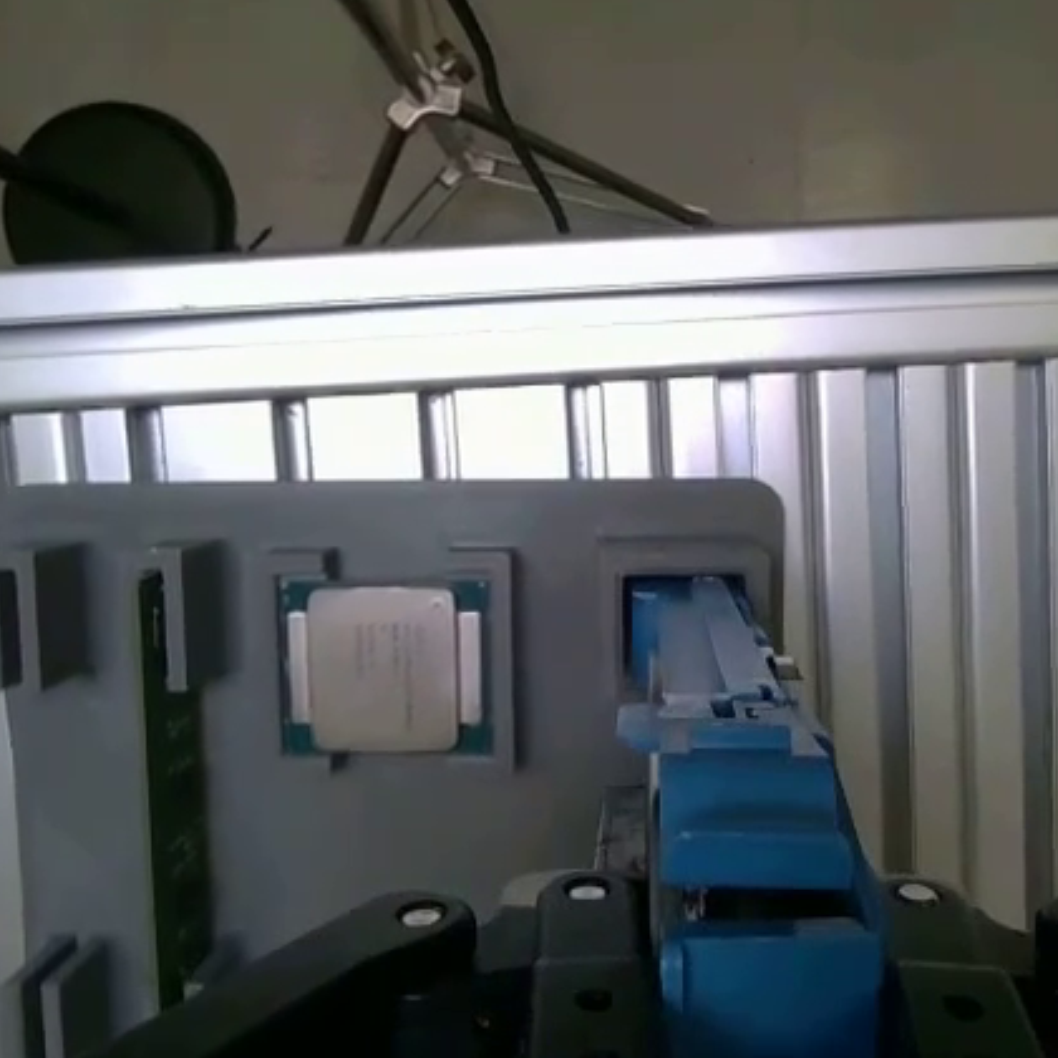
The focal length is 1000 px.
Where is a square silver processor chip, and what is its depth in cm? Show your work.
Pixel: (384, 643)
Opposite edges: (382, 588), (382, 751)
Span in pixels = 751 - 588 = 163 px
Physical span ≈ 4.2 cm
Depth = focal length · physical span / span in pixels = 1000 · 4.2 / 163 = 25.8 cm
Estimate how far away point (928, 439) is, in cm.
27.4
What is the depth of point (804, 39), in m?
1.09
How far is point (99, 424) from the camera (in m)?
0.27
